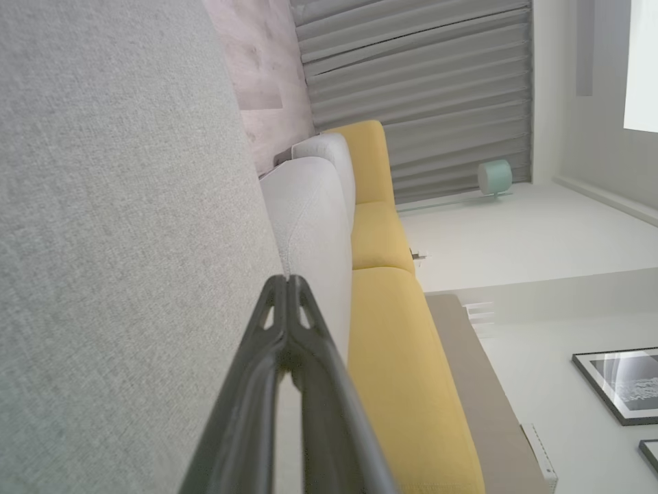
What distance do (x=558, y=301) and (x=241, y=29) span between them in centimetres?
222.8

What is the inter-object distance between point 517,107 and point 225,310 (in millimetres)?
3979

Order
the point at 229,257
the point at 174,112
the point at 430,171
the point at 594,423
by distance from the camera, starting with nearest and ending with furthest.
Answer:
the point at 174,112 < the point at 229,257 < the point at 594,423 < the point at 430,171

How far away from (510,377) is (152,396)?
1.940 meters

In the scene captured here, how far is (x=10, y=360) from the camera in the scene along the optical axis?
0.310 feet

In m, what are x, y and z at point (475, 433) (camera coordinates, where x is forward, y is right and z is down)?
(1.183, 0.503, 0.646)

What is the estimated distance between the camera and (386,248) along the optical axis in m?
1.954

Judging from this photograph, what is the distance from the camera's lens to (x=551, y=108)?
3411 mm

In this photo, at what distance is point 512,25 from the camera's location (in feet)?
10.484

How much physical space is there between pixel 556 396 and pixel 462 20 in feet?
10.340

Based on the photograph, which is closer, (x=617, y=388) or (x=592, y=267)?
(x=617, y=388)

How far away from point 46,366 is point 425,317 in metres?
1.402

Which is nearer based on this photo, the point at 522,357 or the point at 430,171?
the point at 522,357

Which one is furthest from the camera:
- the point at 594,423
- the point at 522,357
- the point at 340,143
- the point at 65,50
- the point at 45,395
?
the point at 340,143

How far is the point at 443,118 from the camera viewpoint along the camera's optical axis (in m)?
3.527

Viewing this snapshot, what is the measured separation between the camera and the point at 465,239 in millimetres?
2696

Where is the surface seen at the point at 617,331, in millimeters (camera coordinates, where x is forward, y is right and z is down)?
(1900, 1528, 451)

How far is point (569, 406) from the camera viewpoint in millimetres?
1522

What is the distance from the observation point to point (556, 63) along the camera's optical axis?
3256mm

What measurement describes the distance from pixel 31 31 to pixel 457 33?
3.833 meters

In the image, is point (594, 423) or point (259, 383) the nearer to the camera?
point (259, 383)

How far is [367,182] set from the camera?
2949 mm

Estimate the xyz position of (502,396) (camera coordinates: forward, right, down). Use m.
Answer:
(1.325, 0.655, 0.569)
